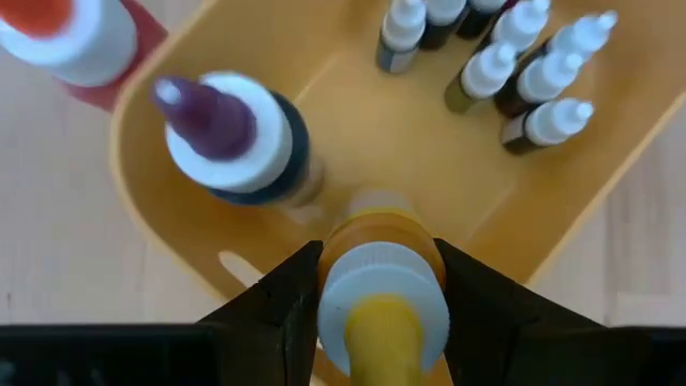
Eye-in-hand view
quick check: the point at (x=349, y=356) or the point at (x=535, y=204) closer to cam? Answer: point at (x=349, y=356)
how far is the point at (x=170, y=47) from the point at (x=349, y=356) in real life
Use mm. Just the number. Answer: 99
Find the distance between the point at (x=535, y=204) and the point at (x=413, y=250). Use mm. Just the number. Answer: 114
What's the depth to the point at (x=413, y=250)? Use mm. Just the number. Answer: 83
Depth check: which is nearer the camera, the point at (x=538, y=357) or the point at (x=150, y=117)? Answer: point at (x=538, y=357)
